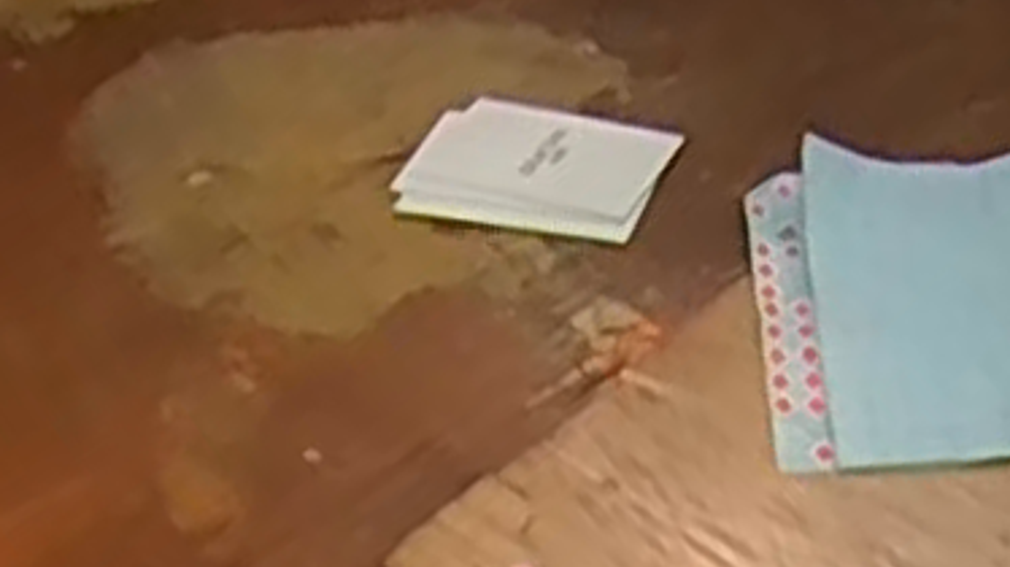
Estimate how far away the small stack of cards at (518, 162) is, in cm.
65.1
